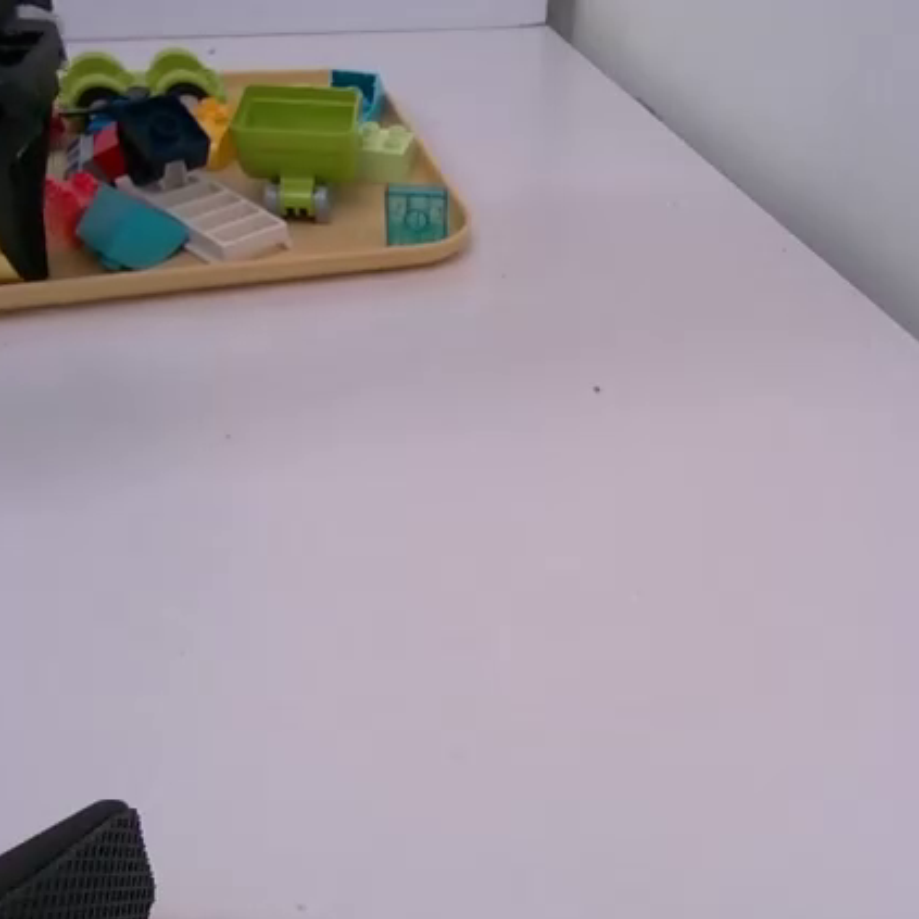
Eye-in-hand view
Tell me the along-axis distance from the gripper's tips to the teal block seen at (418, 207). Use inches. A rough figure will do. 16
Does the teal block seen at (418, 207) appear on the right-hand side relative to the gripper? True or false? False.
